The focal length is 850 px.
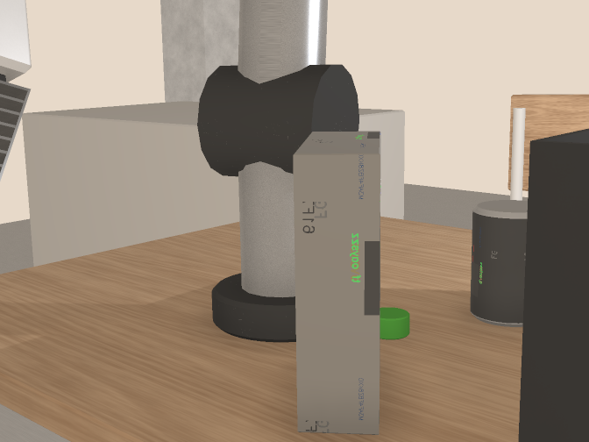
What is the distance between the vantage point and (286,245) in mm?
782

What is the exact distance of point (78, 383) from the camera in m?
0.684

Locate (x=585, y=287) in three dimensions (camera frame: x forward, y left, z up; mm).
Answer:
(372, -126, -29)

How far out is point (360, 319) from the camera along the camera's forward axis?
571 mm

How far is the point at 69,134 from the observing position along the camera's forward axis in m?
2.175

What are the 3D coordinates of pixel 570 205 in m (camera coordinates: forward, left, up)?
(0.371, -0.119, 0.007)

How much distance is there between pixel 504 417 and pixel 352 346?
0.424 ft

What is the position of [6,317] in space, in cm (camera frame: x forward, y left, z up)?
(85.9, 29.3, -9.8)

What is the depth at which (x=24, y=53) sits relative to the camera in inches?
19.66

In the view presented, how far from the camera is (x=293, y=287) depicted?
792 millimetres

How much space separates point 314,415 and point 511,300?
28.9 centimetres

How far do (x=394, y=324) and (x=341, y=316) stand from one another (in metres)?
0.212

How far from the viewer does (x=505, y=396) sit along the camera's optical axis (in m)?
0.648

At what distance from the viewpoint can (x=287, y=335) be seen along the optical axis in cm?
76.8

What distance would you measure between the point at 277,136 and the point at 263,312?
0.159 meters

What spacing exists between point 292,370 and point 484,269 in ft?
0.728

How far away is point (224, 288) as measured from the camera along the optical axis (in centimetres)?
82.2
